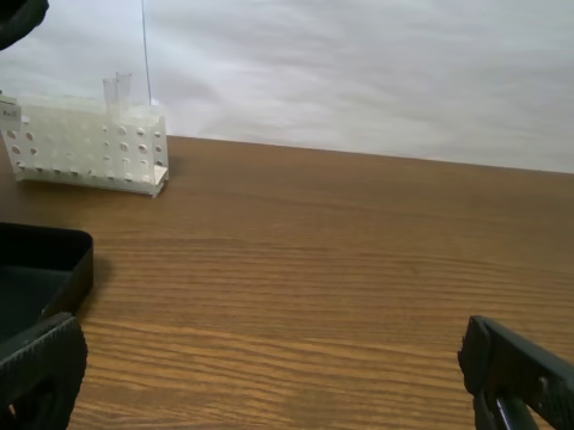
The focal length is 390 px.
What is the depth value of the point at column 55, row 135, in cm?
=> 42.9
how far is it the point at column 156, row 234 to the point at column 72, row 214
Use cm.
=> 10.1
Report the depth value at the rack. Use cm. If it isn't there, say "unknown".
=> 43.3
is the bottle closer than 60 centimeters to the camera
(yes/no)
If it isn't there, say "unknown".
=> unknown
